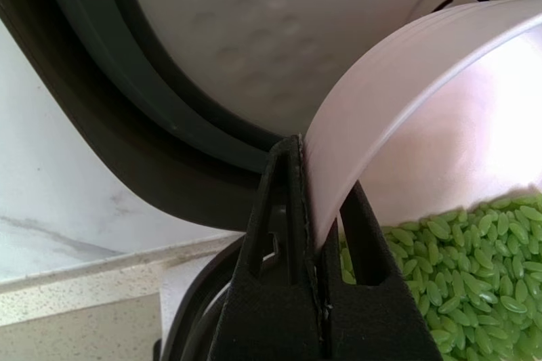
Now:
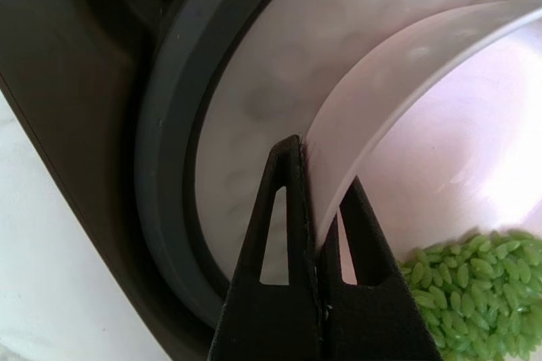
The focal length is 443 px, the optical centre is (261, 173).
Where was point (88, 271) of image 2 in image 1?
[18, 98]
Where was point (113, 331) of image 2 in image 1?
[50, 171]
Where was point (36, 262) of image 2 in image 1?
out of view
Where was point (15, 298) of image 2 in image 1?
out of view
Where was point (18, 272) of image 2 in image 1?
out of view
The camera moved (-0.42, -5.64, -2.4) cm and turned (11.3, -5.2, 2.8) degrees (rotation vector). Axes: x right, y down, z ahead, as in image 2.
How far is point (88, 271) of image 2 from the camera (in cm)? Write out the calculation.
Same point in image 1: (18, 98)
Lens distortion: small
Corrected for the turn = (18, 98) rotated by (-11.3, 5.2, -2.8) degrees = (69, 198)
Disparity in y = 198 − 271 = -73 px
Pixels from centre = 198 − 173 = 25 px
Depth = (focal length × move down − pixels from centre × move ahead) ÷ disparity = (443 × (-5.64) − 25 × (-2.4)) ÷ (-73) = (-2498.52 − (-60)) ÷ (-73) = -2438.52 ÷ (-73) = 33.4 cm
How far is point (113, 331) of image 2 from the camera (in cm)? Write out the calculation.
Same point in image 1: (50, 171)
Lens distortion: small
Corrected for the turn = (50, 171) rotated by (-11.3, 5.2, -2.8) degrees = (96, 267)
Disparity in y = 267 − 331 = -64 px
Pixels from centre = 267 − 173 = 94 px
Depth = (focal length × move down − pixels from centre × move ahead) ÷ disparity = (443 × (-5.64) − 94 × (-2.4)) ÷ (-64) = (-2498.52 − (-225.6)) ÷ (-64) = -2272.92 ÷ (-64) = 35.5 cm
